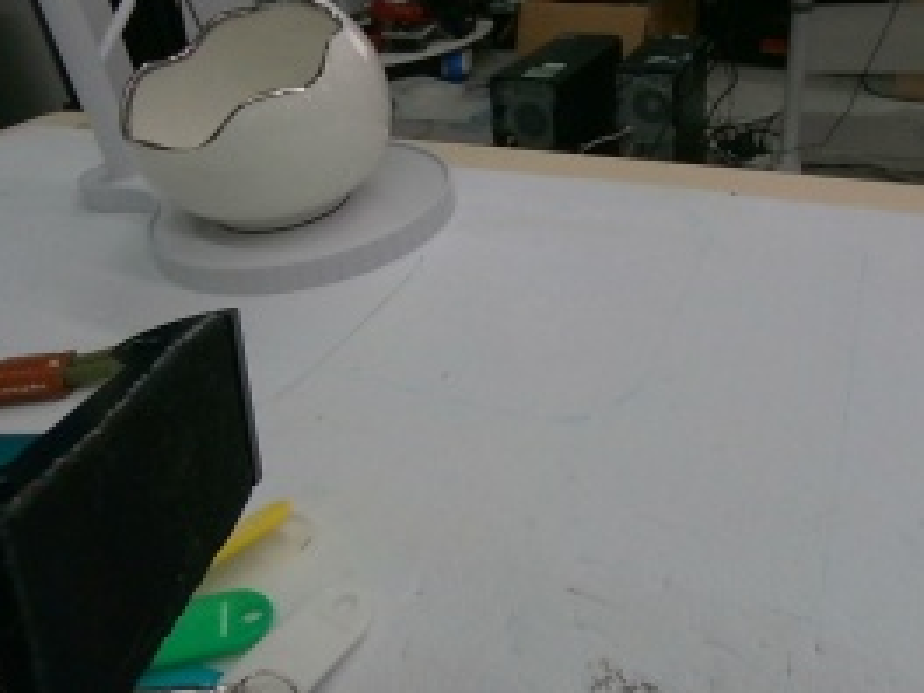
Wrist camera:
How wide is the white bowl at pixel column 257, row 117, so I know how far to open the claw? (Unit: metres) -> Roughly 0.123 m
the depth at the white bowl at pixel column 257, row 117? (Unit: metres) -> Roughly 0.335 m
